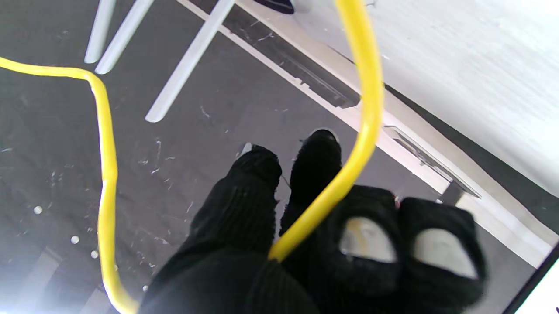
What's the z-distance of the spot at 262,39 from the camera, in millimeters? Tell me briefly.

The estimated depth of the spot at 262,39 from the camera is 472 millimeters.

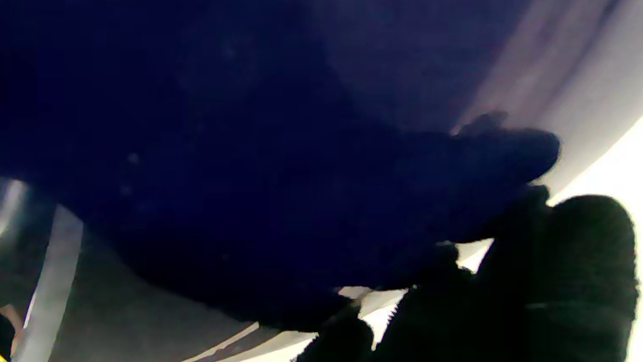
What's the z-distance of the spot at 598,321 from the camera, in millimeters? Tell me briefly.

The estimated depth of the spot at 598,321 from the camera is 96 millimeters.

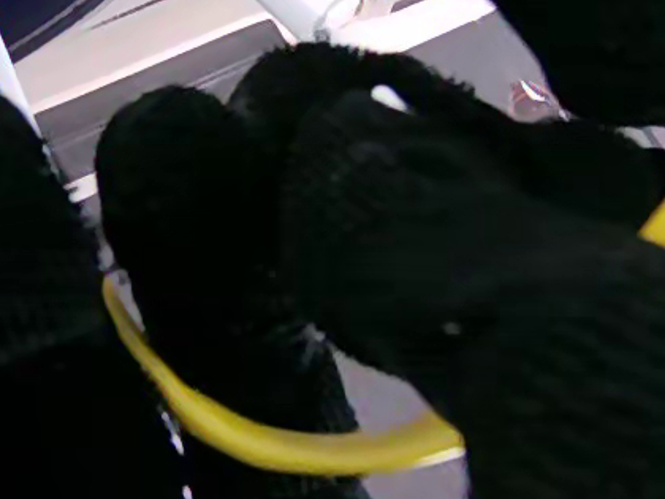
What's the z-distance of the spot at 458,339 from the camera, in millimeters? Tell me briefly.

The estimated depth of the spot at 458,339 from the camera is 67 millimeters.

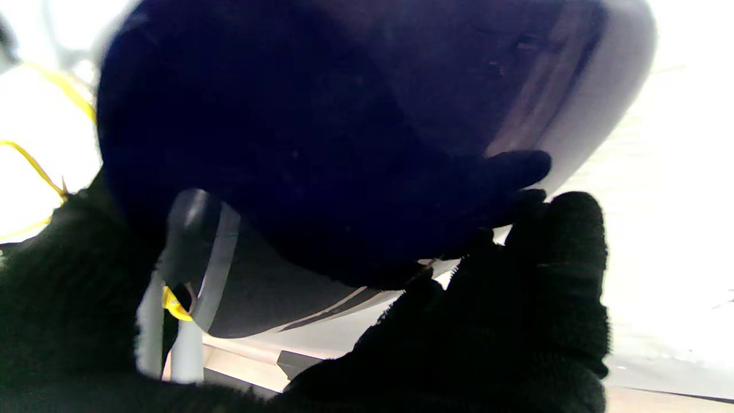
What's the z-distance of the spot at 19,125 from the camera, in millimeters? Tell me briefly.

The estimated depth of the spot at 19,125 from the camera is 193 millimeters.

